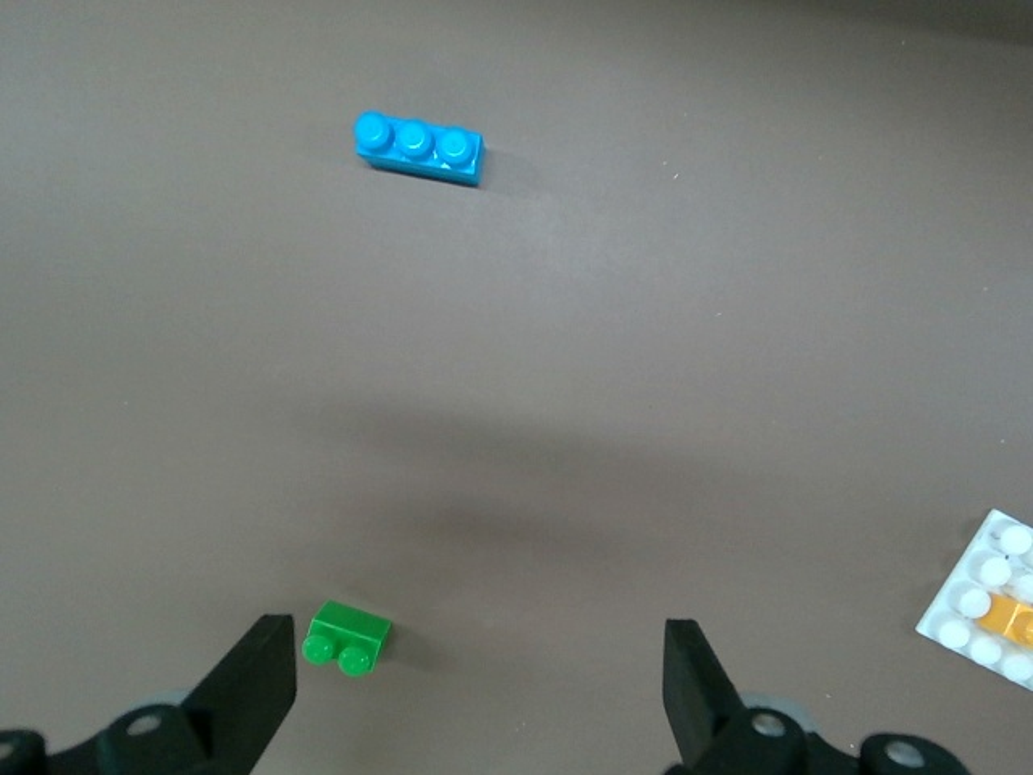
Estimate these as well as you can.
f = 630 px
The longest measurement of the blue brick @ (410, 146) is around 9.4 centimeters.
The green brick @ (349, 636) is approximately 6.3 centimeters in width.
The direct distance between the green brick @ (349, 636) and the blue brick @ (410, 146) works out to 39.9 centimeters.
